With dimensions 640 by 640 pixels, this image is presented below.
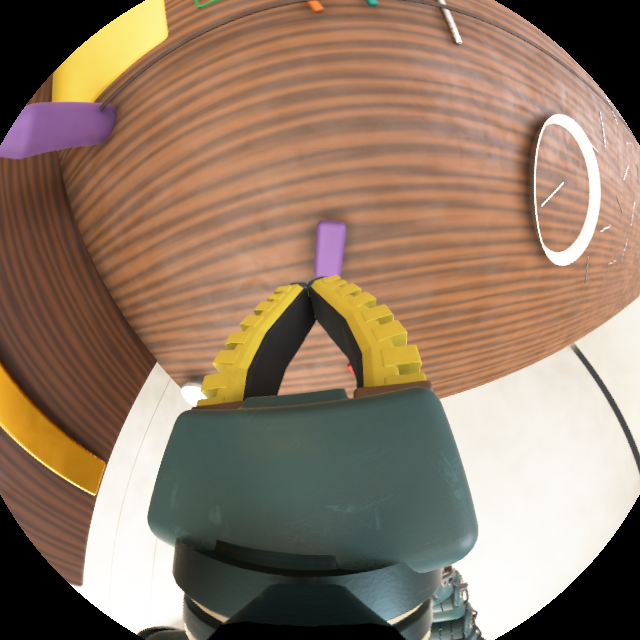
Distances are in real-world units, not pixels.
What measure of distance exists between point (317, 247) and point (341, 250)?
2.5 cm

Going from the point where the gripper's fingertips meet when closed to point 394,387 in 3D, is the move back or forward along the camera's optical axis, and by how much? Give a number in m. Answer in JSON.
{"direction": "back", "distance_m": 0.081}

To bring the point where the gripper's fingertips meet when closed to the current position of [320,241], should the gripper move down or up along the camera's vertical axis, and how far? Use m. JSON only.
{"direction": "up", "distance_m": 0.067}

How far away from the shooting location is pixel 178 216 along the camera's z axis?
0.661ft

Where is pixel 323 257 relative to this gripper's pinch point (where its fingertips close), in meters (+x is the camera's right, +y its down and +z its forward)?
(0.008, -0.053, 0.083)

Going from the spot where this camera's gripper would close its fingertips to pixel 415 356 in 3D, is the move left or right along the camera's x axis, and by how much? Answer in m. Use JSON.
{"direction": "right", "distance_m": 0.036}

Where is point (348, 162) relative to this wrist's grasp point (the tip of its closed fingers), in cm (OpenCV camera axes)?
(3.3, -14.4, 3.8)

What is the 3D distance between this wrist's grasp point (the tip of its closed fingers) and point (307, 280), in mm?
124

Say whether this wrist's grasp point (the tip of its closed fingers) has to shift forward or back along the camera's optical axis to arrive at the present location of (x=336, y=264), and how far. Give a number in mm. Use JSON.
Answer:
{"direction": "forward", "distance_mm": 88}

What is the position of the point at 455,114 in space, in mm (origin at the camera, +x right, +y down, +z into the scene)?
(147, -223, 129)

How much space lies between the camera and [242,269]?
248mm

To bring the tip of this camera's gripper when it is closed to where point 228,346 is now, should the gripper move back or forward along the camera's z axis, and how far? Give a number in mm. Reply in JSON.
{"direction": "back", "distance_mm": 42}

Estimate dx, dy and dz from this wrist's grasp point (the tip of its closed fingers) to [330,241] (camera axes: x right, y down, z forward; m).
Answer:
(0.015, -0.067, 0.073)

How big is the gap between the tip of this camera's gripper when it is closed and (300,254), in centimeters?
11.8

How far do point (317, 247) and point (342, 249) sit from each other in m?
0.026

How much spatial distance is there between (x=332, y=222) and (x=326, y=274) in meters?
0.057

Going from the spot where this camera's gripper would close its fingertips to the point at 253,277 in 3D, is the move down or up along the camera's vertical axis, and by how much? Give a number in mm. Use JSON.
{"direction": "up", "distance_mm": 40}

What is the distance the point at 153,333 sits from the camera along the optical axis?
1.013 ft

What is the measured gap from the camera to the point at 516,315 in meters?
0.291

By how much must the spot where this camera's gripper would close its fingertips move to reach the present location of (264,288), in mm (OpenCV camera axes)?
(-64, -27, 124)
